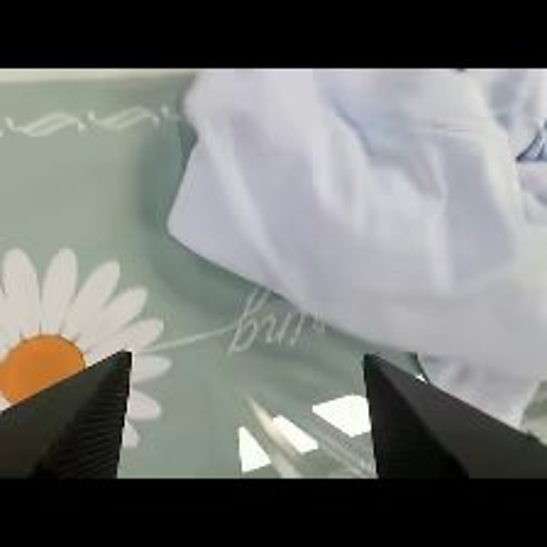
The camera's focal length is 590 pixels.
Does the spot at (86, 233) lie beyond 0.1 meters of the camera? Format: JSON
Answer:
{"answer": true}
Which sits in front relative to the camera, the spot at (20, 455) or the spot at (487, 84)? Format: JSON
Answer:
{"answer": "spot at (20, 455)"}
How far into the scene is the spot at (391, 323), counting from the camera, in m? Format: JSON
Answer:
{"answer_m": 0.351}
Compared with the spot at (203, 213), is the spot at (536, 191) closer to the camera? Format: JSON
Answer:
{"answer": false}
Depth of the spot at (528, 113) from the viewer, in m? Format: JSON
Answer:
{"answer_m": 0.385}
